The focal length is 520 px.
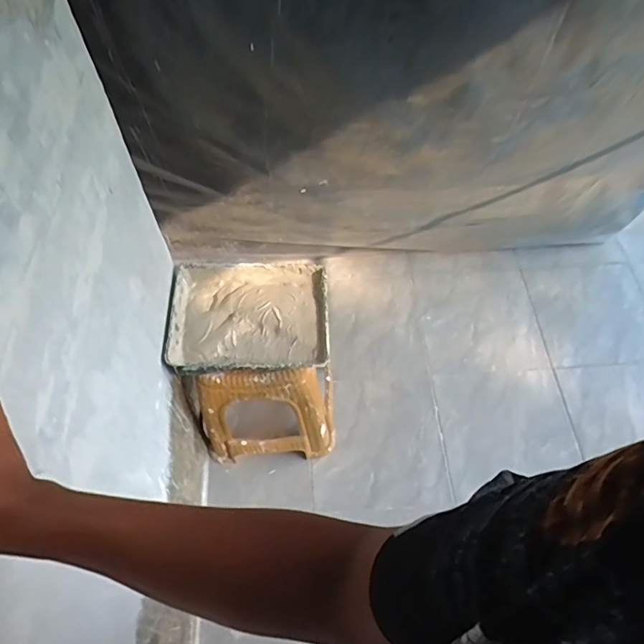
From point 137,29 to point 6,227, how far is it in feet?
1.762

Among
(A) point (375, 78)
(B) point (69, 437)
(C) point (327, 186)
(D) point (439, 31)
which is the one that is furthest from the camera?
(C) point (327, 186)

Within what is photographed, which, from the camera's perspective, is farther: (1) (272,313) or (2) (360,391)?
(2) (360,391)

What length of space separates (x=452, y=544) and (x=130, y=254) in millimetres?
826

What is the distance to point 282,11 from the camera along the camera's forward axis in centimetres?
86.8

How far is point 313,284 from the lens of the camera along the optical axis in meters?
1.249

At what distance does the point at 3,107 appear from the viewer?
55.9 centimetres

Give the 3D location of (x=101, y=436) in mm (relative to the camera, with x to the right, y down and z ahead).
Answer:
(-333, 173, 779)

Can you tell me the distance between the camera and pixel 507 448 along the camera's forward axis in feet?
4.880

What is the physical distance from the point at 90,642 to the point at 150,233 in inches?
28.44

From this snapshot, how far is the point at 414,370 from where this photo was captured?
163.2 cm

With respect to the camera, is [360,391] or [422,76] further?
[360,391]

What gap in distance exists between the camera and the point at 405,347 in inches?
65.74

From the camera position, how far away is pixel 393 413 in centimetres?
153.8

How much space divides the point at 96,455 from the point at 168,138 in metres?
0.734

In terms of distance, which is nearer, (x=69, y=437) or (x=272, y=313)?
(x=69, y=437)

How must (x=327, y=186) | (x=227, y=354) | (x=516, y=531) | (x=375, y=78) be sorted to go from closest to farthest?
(x=516, y=531) < (x=375, y=78) < (x=227, y=354) < (x=327, y=186)

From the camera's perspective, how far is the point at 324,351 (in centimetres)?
115.3

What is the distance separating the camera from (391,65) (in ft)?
3.247

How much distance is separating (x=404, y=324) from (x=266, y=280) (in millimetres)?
621

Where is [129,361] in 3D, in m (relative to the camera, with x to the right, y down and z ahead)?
(-0.341, 0.069, 0.911)

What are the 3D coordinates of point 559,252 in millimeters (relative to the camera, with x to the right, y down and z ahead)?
(800, -235, 1734)

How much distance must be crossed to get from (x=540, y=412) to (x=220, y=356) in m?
0.970
